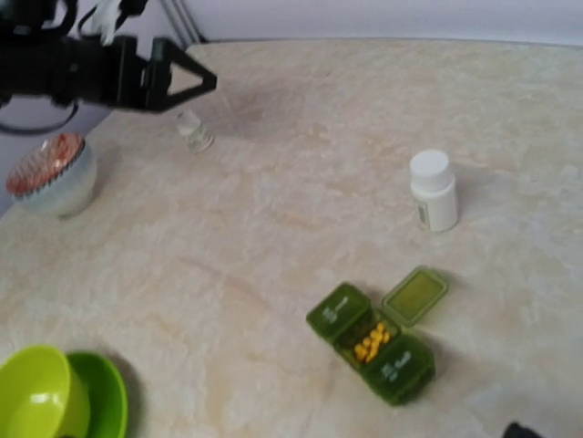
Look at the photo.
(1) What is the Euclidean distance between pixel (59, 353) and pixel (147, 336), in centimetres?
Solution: 7.9 centimetres
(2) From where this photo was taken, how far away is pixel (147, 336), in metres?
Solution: 0.388 metres
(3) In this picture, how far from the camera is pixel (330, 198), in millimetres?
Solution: 425 millimetres
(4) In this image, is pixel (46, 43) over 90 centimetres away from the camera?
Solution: nope
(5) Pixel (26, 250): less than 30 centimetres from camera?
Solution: nope
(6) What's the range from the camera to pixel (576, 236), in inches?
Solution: 12.0 inches
